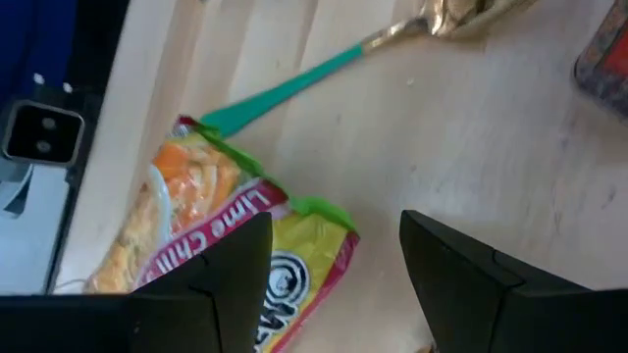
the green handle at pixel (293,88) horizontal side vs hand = left
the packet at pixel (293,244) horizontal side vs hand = left
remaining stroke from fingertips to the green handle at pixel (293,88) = 8cm
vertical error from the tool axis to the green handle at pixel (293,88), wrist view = up by 4cm
